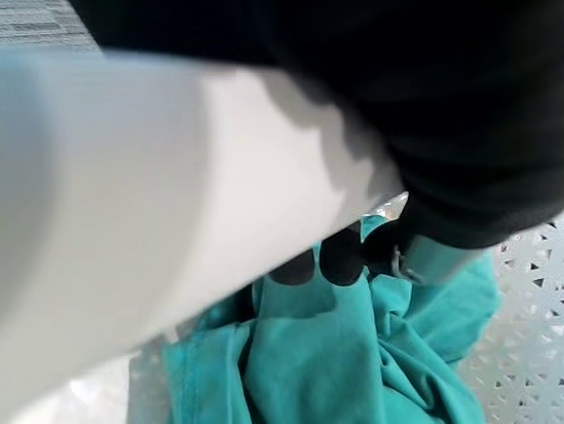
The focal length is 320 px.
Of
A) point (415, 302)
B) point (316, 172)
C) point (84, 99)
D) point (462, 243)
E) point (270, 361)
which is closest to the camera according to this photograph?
point (84, 99)

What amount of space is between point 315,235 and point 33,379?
0.189ft

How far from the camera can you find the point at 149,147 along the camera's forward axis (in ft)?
0.157

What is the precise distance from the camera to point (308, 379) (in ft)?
0.406

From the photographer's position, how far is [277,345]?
13.0cm

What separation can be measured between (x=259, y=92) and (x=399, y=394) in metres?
0.133

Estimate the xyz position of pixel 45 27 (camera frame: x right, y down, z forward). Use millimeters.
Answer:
(-457, -355, 645)

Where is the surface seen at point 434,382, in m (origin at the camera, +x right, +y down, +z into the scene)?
(0.068, 0.076, 0.138)

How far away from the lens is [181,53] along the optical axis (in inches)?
2.55

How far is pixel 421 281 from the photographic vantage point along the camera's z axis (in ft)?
0.358

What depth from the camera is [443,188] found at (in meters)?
0.071

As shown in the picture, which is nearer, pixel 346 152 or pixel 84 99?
pixel 84 99

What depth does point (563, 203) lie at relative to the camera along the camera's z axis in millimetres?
65

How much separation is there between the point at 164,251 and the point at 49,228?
0.015m

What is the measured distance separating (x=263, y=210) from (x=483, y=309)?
0.180 metres

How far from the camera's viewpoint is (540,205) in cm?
6.5

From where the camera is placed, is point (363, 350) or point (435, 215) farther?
point (363, 350)

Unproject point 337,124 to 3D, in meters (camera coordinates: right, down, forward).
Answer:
(0.011, -0.017, 0.065)

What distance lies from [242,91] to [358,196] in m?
0.036

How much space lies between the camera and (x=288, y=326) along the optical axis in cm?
13.5

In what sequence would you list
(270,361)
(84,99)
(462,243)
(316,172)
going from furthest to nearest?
(270,361) → (462,243) → (316,172) → (84,99)

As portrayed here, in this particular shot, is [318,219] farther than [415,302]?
No
